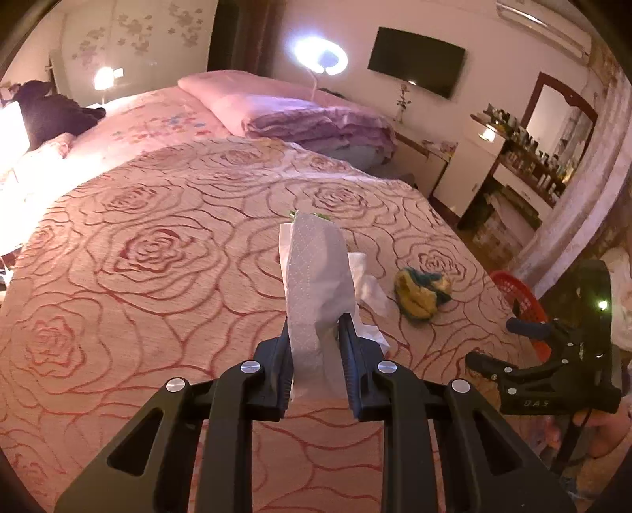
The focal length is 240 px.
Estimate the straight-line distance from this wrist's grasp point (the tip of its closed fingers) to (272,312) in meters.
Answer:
0.058

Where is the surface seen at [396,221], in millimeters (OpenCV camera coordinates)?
(108, -55, 309)

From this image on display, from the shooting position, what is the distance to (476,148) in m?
1.209

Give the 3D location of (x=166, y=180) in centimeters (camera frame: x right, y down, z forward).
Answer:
(-19.2, -10.7, 26.0)

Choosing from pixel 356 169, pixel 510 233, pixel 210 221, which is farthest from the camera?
pixel 510 233

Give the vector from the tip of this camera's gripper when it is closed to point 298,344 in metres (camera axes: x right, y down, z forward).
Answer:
(-0.007, 0.001, -0.028)

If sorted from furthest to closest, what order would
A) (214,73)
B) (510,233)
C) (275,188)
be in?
(214,73)
(510,233)
(275,188)

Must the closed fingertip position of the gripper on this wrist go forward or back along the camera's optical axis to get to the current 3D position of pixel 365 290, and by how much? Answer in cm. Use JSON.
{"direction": "forward", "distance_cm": 5.4}

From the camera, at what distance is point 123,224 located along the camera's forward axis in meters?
0.194

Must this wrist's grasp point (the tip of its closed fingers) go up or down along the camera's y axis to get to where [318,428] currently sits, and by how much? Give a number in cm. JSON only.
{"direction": "down", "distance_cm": 7.0}

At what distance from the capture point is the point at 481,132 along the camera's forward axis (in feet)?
3.709

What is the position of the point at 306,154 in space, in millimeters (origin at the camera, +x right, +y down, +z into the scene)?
(-17, -204, 426)

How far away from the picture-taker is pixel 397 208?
0.335m

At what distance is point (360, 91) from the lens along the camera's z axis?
209.0 cm

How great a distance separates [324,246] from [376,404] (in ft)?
0.285

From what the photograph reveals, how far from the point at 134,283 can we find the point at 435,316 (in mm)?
273

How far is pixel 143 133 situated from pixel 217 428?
108.0cm

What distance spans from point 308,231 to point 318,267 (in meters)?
0.022

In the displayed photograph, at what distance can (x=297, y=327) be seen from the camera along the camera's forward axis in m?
0.106

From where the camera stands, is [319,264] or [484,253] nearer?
[319,264]

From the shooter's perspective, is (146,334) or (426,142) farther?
(426,142)

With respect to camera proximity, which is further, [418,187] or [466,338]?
[418,187]

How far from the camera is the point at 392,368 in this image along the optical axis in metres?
0.074

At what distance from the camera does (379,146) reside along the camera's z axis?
1093 mm

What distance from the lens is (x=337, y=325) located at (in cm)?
11.8

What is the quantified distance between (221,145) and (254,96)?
58.8cm

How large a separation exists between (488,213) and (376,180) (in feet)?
5.232
